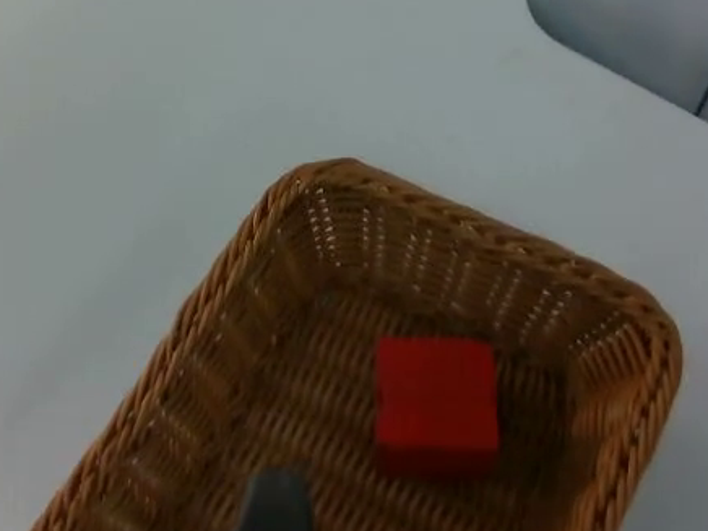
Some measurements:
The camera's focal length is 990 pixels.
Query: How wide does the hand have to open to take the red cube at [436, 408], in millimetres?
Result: approximately 49mm
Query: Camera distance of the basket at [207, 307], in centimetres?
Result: approximately 43.9cm
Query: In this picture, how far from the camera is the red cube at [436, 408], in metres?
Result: approximately 0.409m
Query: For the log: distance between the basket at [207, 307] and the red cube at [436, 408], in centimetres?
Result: approximately 10.8cm
